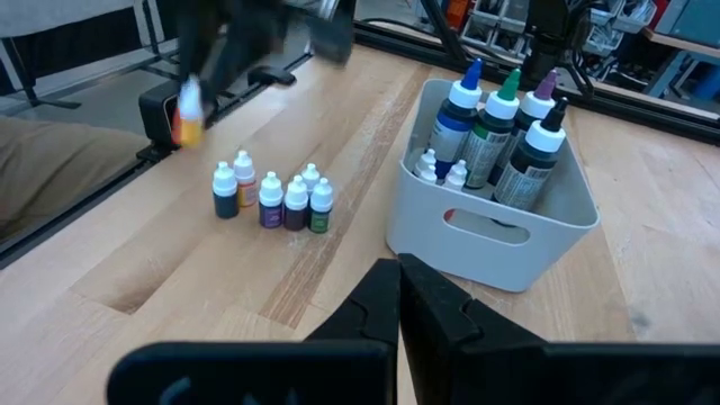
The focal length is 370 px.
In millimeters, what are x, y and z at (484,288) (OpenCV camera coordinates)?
(96, 66, 286)

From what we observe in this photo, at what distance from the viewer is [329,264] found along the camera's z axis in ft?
0.904

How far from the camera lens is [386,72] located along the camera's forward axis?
58.1 cm

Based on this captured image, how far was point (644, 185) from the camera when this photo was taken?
0.453 m

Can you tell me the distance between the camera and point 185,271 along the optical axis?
250mm

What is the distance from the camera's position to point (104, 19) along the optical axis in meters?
1.954

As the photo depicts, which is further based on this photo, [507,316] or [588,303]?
[588,303]

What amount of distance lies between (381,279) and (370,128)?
1.222 feet

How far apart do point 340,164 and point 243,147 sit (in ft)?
0.325

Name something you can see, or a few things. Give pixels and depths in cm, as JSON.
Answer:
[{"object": "white bin", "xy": [495, 214], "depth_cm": 23.7}, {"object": "table", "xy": [270, 197], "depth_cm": 27.3}]

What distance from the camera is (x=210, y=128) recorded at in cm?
38.4

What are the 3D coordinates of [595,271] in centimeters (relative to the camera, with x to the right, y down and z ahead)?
(20.7, 5.9, 32.0)

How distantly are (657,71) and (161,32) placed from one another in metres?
3.047

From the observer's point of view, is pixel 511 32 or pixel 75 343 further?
pixel 511 32

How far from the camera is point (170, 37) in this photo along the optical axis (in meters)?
2.440

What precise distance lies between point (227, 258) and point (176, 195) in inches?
3.30

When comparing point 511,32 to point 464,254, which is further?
point 511,32

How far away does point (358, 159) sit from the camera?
0.388 meters
